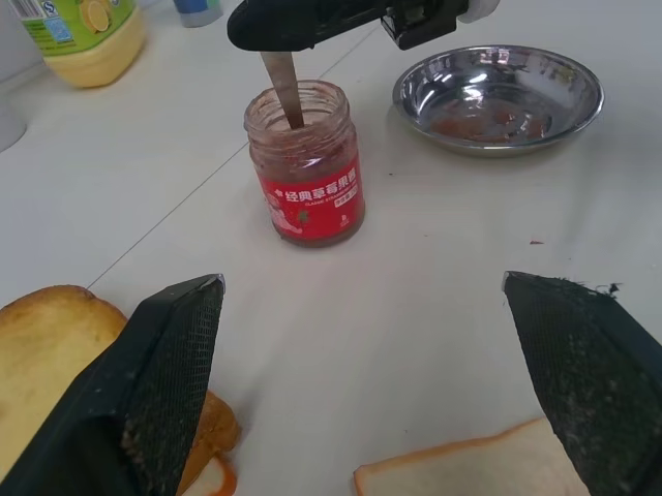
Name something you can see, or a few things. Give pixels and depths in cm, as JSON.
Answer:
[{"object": "spoon", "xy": [282, 88], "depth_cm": 20.2}]

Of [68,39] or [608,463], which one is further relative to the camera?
[68,39]

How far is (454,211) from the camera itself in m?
0.25

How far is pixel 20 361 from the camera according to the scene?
18.8cm

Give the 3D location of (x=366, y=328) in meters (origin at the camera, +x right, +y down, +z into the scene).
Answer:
(0.019, 0.039, 0.209)

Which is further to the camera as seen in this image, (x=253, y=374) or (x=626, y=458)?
(x=253, y=374)

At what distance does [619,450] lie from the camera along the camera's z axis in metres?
0.06

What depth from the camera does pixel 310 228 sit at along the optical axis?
0.23 meters

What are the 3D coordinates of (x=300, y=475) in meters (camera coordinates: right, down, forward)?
(-0.012, 0.093, 0.168)

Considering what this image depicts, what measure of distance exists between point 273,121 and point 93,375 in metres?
0.17

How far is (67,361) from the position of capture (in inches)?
7.26

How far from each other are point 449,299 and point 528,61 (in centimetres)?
22.1

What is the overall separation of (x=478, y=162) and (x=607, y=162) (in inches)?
3.17

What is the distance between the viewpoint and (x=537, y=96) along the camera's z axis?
30.6 cm

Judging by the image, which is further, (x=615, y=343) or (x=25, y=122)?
(x=25, y=122)

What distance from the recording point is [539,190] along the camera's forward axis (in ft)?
0.83

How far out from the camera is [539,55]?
0.31 metres

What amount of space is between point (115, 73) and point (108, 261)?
28.4cm
